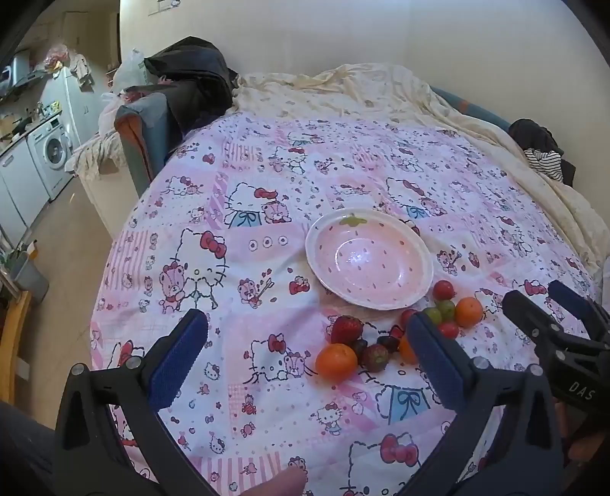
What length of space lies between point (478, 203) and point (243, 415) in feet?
2.030

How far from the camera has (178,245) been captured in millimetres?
302

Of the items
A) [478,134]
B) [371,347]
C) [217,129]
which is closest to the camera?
[371,347]

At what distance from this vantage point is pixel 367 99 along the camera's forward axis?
1.109 m

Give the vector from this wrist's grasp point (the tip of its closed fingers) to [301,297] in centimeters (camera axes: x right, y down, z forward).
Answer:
(-0.6, 2.9, 15.2)

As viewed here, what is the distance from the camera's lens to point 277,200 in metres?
0.408

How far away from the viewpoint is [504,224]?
0.413 m

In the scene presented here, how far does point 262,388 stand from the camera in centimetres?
20.3

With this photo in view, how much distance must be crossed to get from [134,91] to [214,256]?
667mm

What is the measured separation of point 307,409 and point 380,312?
15.4 centimetres

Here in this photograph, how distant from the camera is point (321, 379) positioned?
220mm

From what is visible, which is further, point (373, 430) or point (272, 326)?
point (272, 326)

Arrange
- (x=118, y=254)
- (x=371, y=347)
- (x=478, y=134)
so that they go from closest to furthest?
(x=371, y=347) → (x=118, y=254) → (x=478, y=134)

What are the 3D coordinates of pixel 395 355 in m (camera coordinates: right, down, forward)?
(0.105, 0.131, 0.242)

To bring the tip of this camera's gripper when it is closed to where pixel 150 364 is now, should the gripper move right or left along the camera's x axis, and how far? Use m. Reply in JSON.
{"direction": "left", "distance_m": 0.053}

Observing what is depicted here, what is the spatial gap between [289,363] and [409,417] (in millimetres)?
141

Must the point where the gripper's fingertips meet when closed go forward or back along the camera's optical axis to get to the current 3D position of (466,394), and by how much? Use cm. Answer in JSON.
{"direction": "back", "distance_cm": 8.0}

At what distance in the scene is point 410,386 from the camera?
0.199 metres

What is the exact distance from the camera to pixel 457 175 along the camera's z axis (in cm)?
55.6

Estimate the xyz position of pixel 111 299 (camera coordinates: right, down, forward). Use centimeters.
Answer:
(-27.0, 7.5, 23.4)

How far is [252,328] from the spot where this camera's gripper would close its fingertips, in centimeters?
13.8

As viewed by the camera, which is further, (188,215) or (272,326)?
(188,215)

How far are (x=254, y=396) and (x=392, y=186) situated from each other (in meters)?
0.467

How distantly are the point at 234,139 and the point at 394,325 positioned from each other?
0.557 metres

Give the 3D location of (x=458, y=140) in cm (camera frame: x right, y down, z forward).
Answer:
(65.9, -45.4, 78.6)

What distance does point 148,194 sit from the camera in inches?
13.33

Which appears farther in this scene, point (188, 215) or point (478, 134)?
point (478, 134)
